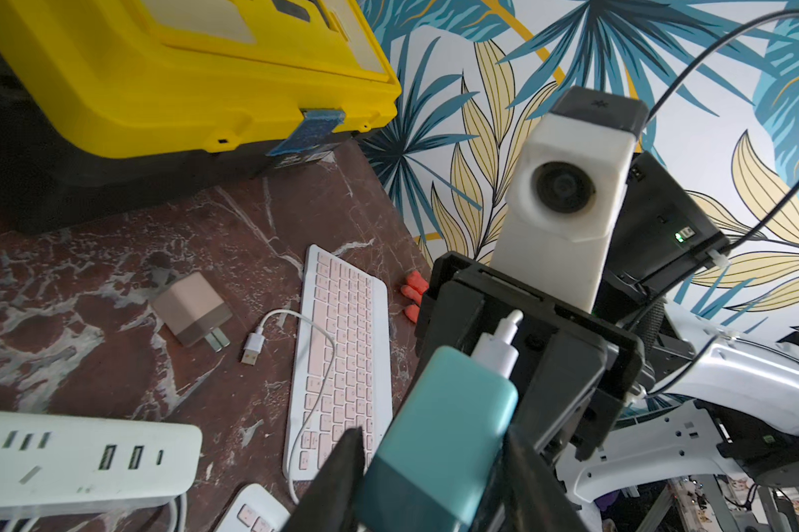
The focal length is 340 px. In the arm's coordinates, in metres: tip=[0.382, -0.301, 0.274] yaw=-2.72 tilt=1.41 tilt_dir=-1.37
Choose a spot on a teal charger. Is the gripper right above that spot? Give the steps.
Teal charger: pixel (423, 484)
Where the gripper would land: (430, 439)
Gap right in the picture ≈ -0.012 m
Gap up in the picture ≈ -0.013 m
Picture right, in the arm's axes = (cos(yaw), sin(yaw)) = (cos(-2.72), sin(-2.72)) = (-0.912, -0.409)
Picture up, in the arm's axes = (-sin(yaw), cos(yaw)) = (0.409, -0.912)
Move = gap right × picture right + gap up × picture up = -0.012 × (-0.912, -0.409) + (-0.013) × (0.409, -0.912) = (0.006, 0.017) m
Goal = tip + move = (0.382, -0.301) + (0.006, 0.017) = (0.388, -0.284) m
Distance to move = √(0.006² + 0.017²) = 0.018 m
Lined up (within 0.02 m)? 0.018 < 0.02, so yes
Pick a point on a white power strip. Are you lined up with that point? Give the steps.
White power strip: pixel (32, 466)
Where the gripper would land: (430, 439)
Gap right in the picture ≈ -0.048 m
Gap up in the picture ≈ 0.023 m (measured parallel to the ground, though from here the point appears below the landing spot)
Picture right, in the arm's axes = (cos(yaw), sin(yaw)) = (cos(-2.72), sin(-2.72)) = (-0.912, -0.409)
Picture up, in the arm's axes = (-sin(yaw), cos(yaw)) = (0.409, -0.912)
Move = gap right × picture right + gap up × picture up = -0.048 × (-0.912, -0.409) + 0.023 × (0.409, -0.912) = (0.053, -0.001) m
Goal = tip + move = (0.382, -0.301) + (0.053, -0.001) = (0.435, -0.302) m
Distance to move = √(0.053² + (-0.001)²) = 0.053 m
Lined up (within 0.02 m)? 0.053 ≥ 0.02, so no
